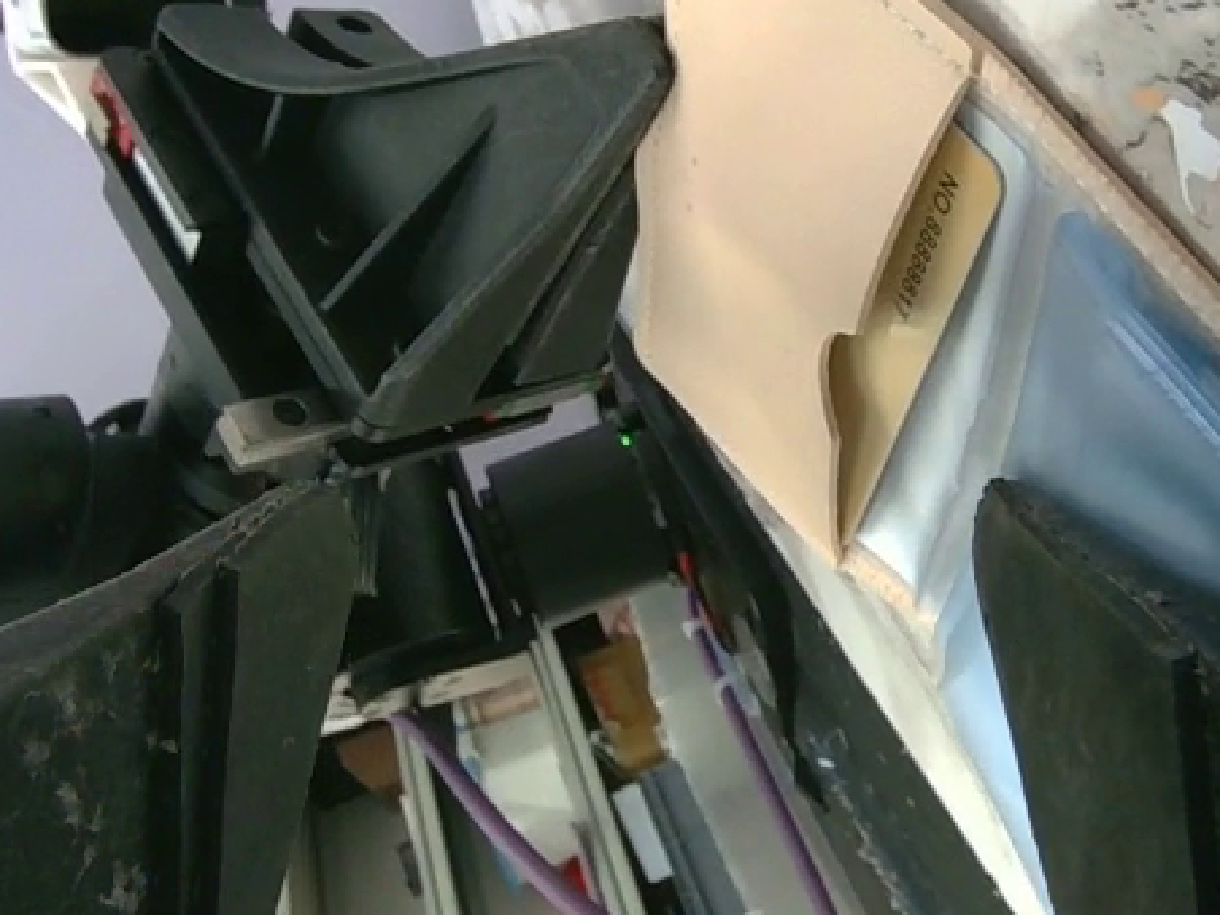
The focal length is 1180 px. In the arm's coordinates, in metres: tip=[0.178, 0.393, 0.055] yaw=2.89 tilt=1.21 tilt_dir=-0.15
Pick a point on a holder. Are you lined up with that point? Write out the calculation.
Holder: pixel (778, 160)
Spot straight below the gripper: (947, 406)
Offset right in the image ≈ -0.034 m
Offset up in the image ≈ 0.017 m
Image right, in the arm's axes = (cos(yaw), sin(yaw)) = (cos(2.89), sin(2.89)) = (-0.969, 0.249)
Image up, in the arm's axes = (-sin(yaw), cos(yaw)) = (-0.249, -0.969)
Move = offset right · image right + offset up · image up = -0.034 · (-0.969, 0.249) + 0.017 · (-0.249, -0.969) = (0.029, -0.025) m
Target = tip + move = (0.178, 0.393) + (0.029, -0.025) = (0.207, 0.368) m
Distance to move = √(0.029² + (-0.025)²) = 0.038 m
Lined up (within 0.02 m)? 0.038 ≥ 0.02, so no
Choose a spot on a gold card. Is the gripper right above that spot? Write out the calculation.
Gold card: pixel (929, 244)
Spot straight below the gripper: (947, 406)
Offset right in the image ≈ -0.009 m
Offset up in the image ≈ 0.023 m
Image right, in the arm's axes = (cos(yaw), sin(yaw)) = (cos(2.89), sin(2.89)) = (-0.969, 0.249)
Image up, in the arm's axes = (-sin(yaw), cos(yaw)) = (-0.249, -0.969)
Move = offset right · image right + offset up · image up = -0.009 · (-0.969, 0.249) + 0.023 · (-0.249, -0.969) = (0.003, -0.025) m
Target = tip + move = (0.178, 0.393) + (0.003, -0.025) = (0.181, 0.368) m
Distance to move = √(0.003² + (-0.025)²) = 0.025 m
Lined up (within 0.02 m)? 0.025 ≥ 0.02, so no
